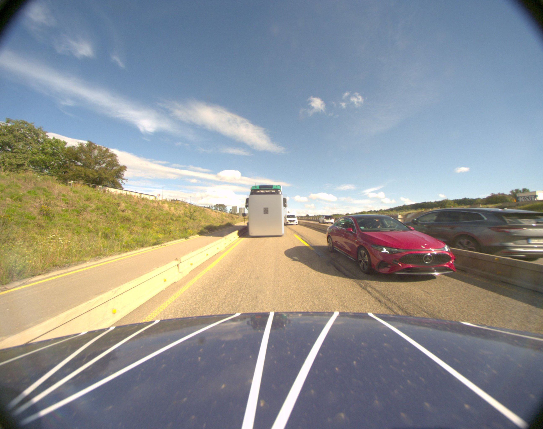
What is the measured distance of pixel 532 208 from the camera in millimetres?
37964

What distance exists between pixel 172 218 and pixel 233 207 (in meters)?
23.8

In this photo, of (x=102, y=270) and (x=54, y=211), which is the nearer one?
(x=102, y=270)

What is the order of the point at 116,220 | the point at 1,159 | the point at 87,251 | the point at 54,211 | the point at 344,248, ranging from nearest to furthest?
1. the point at 344,248
2. the point at 87,251
3. the point at 54,211
4. the point at 116,220
5. the point at 1,159

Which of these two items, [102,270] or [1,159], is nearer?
[102,270]

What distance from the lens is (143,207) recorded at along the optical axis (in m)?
19.5

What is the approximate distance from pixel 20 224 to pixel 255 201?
11857 mm

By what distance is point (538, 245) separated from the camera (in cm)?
412

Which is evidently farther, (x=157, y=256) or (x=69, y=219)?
(x=69, y=219)

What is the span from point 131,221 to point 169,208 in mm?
10953

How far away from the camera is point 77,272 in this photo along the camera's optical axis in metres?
5.96

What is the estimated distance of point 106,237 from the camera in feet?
34.6

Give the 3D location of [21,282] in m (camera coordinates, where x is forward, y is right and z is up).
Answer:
(4.85, -6.39, -1.68)

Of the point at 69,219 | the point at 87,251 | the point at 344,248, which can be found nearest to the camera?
the point at 344,248

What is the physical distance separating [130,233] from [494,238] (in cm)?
1714

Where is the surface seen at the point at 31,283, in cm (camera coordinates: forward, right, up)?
(498, -630, -174)

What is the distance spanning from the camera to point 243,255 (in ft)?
26.9

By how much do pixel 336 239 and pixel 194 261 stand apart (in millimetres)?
4743

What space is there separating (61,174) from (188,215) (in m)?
35.5

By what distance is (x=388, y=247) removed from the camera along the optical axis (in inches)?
192

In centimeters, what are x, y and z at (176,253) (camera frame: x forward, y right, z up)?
(906, -455, -173)

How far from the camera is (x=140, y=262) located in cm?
727

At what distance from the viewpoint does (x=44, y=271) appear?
5.64 metres
